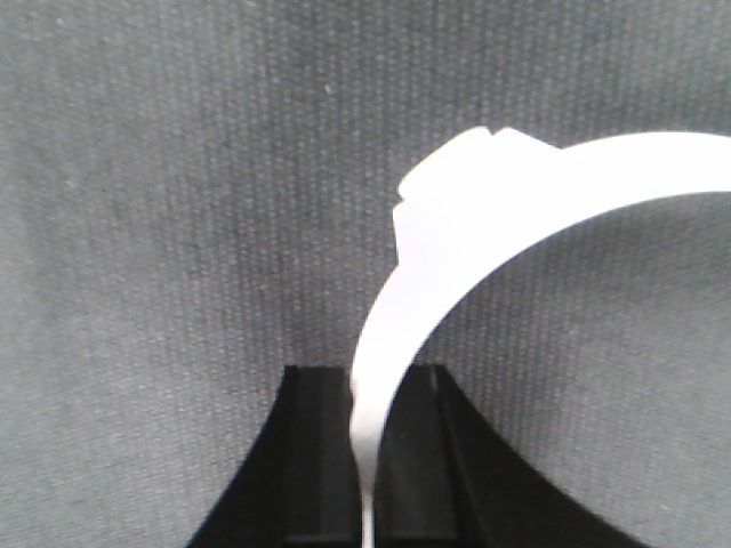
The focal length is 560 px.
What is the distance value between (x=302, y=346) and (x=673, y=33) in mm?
101

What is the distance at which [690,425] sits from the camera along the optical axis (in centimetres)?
13.5

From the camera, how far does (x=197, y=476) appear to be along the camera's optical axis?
0.488ft

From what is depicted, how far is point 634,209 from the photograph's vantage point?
0.394 ft

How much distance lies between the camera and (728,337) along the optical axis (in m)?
0.127

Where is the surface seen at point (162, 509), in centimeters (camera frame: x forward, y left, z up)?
(15.3, 5.4, -6.9)

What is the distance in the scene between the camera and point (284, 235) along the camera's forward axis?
126 millimetres

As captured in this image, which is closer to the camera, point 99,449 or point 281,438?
point 281,438

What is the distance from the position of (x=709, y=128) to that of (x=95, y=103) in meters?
0.126

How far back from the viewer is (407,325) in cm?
9.9

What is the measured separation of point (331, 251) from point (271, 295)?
18mm

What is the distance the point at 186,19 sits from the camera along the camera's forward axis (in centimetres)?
11.3

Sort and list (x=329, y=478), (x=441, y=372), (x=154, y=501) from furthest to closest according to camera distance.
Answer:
(x=154, y=501), (x=441, y=372), (x=329, y=478)

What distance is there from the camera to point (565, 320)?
12.9 centimetres

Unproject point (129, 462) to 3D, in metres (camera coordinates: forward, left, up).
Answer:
(0.149, 0.061, -0.054)

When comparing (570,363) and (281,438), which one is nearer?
(281,438)

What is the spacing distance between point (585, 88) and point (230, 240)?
8.1 centimetres

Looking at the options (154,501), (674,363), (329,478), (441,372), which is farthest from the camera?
(154,501)

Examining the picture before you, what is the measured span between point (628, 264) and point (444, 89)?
2.18 inches

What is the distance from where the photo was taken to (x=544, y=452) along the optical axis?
0.141 m

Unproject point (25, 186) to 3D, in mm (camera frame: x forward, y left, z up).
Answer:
(127, 76, 15)

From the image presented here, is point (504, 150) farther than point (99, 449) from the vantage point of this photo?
No

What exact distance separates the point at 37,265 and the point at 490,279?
0.345 feet
